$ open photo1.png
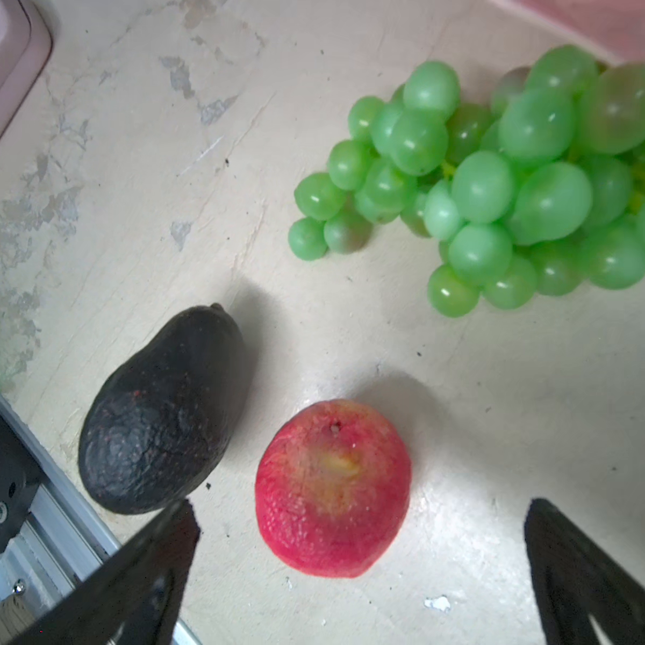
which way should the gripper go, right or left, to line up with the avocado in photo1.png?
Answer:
left
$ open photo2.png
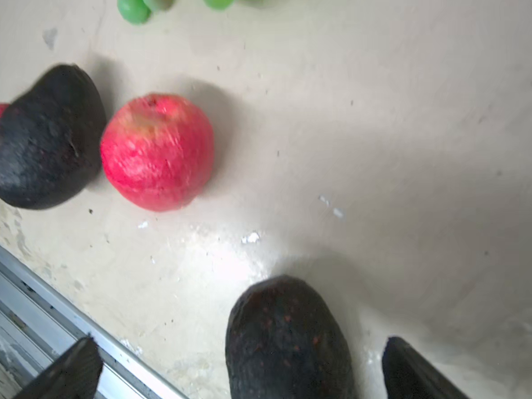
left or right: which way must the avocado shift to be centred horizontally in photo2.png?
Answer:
right
